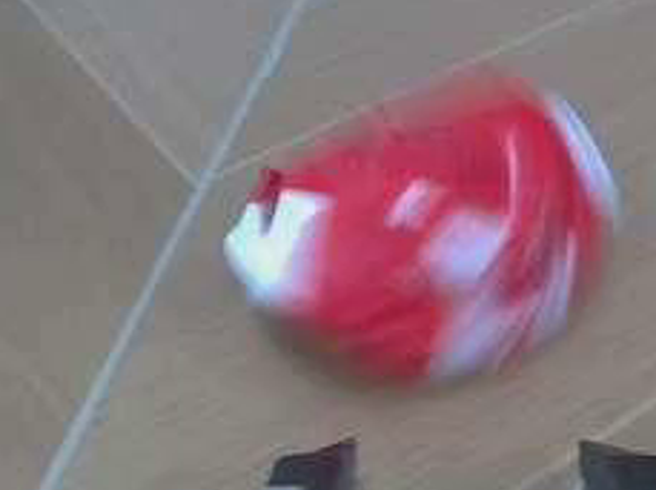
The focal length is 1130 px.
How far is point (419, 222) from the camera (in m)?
0.247
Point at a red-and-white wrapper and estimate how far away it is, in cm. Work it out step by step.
Position in the image: (433, 242)
Endpoints: (288, 319), (600, 155)
Span in pixels = sqrt((600 - 288)^2 + (319 - 155)^2) = 352 px
Actual span ≈ 8.4 cm
Distance = focal length * actual span / span in pixels = 1130 * 8.4 / 352 = 27.0 cm
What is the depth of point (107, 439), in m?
0.255
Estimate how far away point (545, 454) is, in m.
0.242
